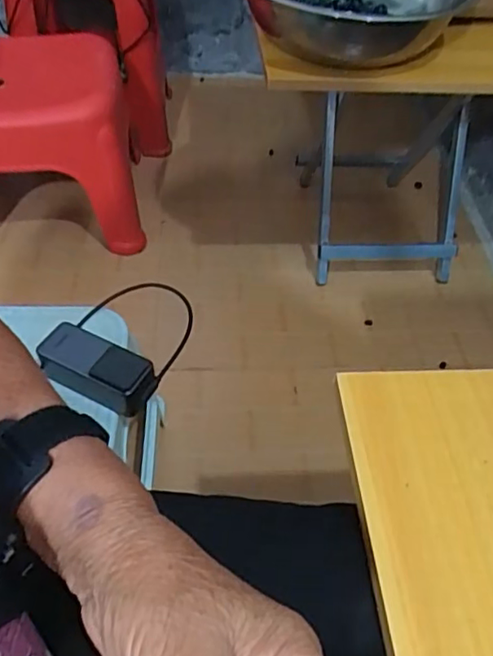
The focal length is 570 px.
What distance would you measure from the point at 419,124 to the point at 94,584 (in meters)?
1.327

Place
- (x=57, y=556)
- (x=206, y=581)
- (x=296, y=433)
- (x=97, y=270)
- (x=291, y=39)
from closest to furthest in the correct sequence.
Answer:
1. (x=206, y=581)
2. (x=57, y=556)
3. (x=291, y=39)
4. (x=296, y=433)
5. (x=97, y=270)

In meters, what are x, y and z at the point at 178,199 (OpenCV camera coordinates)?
(-0.163, -0.311, 1.360)

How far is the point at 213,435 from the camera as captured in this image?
971mm

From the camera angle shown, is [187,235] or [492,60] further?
[187,235]

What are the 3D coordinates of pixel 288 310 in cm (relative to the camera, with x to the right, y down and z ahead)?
(8.3, -3.6, 113.3)

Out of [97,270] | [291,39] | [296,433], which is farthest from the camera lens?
[97,270]

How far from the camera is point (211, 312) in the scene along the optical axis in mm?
1093

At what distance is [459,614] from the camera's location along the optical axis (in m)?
0.314

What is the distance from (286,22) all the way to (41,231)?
0.719 metres

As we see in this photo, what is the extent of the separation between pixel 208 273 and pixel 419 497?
86.4 centimetres

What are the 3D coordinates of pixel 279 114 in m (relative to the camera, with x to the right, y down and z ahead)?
(0.095, -0.609, 1.588)

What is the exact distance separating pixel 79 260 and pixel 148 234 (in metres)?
0.168

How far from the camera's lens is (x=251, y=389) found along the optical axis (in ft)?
3.326

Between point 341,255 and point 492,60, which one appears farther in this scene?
point 341,255

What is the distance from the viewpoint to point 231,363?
3.393 ft

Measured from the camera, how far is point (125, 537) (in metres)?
0.230

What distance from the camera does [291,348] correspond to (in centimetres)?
107.3

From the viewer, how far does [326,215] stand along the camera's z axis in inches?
45.65

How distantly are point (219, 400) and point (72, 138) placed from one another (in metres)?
0.539

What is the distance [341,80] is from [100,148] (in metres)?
0.496

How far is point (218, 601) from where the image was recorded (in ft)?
0.699

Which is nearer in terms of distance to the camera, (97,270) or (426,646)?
(426,646)
